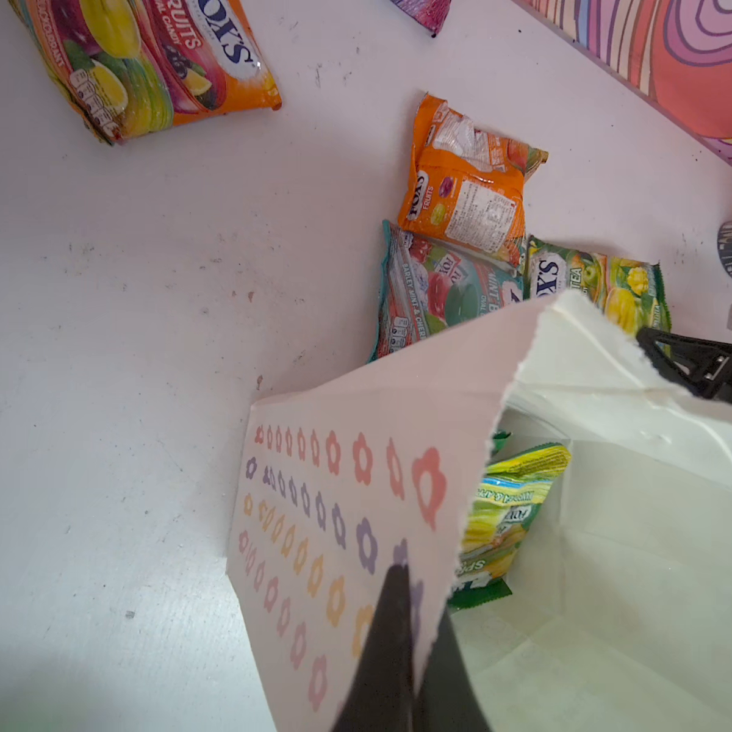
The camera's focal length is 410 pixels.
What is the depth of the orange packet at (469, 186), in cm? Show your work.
Actual span ≈ 11.3 cm
Opposite edges: (450, 242), (488, 132)
Span in the image = √((488 − 450)² + (242 − 132)²) = 116 px
Depth = focal length × actual span ÷ span in the image = 410 × 11.3 ÷ 116 = 39.9 cm
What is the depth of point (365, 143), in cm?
37.7
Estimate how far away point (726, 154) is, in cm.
64.4
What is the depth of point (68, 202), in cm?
28.2
